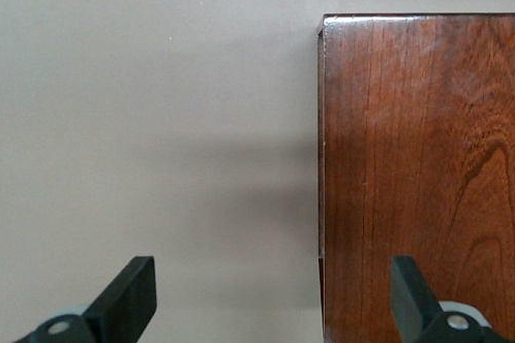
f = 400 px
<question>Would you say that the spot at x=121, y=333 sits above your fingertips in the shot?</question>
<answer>No.</answer>
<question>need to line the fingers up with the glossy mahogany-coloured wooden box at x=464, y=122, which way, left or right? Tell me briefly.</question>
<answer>Hmm, right.</answer>
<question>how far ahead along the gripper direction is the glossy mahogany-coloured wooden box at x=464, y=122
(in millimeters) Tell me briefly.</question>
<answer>Close to 194 mm.</answer>
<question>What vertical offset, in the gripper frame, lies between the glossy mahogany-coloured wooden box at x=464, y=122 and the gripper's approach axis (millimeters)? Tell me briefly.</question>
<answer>Just 38 mm up.</answer>
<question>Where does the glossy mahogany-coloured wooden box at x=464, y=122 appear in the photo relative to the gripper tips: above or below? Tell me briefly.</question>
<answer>In the photo, the glossy mahogany-coloured wooden box at x=464, y=122 is above the gripper tips.</answer>
